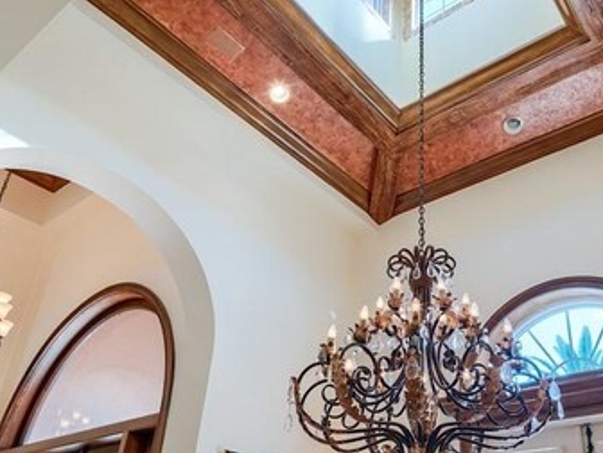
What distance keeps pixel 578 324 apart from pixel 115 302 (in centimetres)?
388

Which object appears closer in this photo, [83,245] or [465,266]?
[465,266]

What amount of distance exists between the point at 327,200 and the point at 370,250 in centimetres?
69

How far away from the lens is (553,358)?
12.1 ft

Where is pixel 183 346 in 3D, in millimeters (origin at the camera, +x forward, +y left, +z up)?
(4177, 815, -872)

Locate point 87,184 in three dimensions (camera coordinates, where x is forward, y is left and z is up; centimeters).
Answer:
(397, 132, 23)

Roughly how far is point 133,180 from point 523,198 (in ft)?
9.40

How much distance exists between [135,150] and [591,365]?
3.37 meters

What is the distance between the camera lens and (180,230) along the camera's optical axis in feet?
13.4

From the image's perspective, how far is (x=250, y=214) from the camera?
4623 mm

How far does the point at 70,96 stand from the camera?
3.86 meters

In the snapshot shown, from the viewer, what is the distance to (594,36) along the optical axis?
3683 millimetres

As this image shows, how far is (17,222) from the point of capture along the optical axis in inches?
257

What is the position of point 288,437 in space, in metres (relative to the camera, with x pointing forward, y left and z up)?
(4.05, 0.09, -1.55)

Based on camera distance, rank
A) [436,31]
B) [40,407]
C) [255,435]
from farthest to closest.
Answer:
[40,407]
[436,31]
[255,435]

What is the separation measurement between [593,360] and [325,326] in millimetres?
2240

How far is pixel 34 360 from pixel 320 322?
107 inches

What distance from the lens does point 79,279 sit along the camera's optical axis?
18.9 ft

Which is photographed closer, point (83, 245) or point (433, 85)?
point (433, 85)

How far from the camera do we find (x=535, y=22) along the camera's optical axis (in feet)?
13.0

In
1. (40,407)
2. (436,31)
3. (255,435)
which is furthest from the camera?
(40,407)

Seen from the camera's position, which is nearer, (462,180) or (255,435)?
(255,435)

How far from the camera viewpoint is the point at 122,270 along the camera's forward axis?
17.3ft
